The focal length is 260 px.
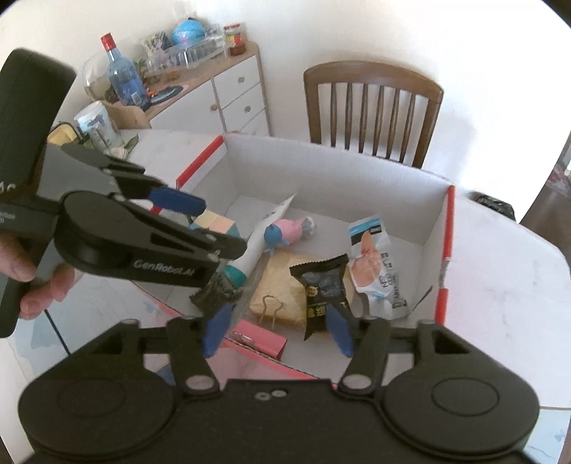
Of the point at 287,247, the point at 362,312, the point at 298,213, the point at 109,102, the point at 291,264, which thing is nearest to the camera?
the point at 362,312

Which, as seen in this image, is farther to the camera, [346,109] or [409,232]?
[346,109]

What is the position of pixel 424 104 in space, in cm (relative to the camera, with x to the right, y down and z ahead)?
(46.3, -44.6, 67.2)

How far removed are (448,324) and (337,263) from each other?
0.15m

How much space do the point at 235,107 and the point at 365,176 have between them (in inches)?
31.27

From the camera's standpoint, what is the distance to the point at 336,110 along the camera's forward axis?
0.80m

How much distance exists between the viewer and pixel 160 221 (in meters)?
0.13

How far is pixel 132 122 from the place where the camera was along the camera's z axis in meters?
0.58

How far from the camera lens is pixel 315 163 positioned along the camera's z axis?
11.08 inches

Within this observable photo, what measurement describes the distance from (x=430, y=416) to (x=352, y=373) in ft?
0.08

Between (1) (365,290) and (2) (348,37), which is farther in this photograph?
(2) (348,37)

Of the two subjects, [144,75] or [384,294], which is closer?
[384,294]

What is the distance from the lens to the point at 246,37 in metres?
0.82

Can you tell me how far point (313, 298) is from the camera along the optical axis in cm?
22.6

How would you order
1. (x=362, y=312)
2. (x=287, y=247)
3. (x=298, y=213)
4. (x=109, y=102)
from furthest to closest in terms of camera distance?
1. (x=109, y=102)
2. (x=298, y=213)
3. (x=287, y=247)
4. (x=362, y=312)

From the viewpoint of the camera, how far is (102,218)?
102 millimetres

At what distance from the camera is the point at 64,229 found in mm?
88

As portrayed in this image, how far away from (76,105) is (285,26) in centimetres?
77.2

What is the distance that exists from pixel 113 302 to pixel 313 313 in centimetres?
26.7

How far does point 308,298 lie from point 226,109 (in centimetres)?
83.1

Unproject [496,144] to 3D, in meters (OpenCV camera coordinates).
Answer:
(0.804, -0.370, 0.686)

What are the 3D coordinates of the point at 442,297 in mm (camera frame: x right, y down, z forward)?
(116, 38, 160)

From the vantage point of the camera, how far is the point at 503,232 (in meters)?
0.29
